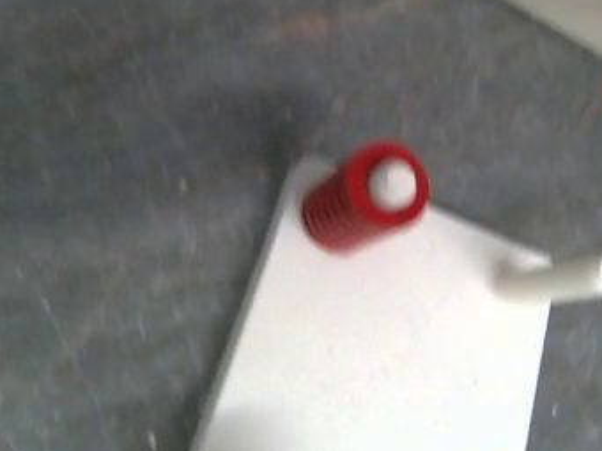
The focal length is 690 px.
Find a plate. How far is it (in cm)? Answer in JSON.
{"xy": [381, 388], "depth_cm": 25.8}
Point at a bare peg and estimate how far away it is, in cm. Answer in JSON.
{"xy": [558, 276], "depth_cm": 25.7}
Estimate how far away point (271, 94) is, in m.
0.301
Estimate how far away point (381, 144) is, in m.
0.234
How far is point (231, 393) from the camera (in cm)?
24.0
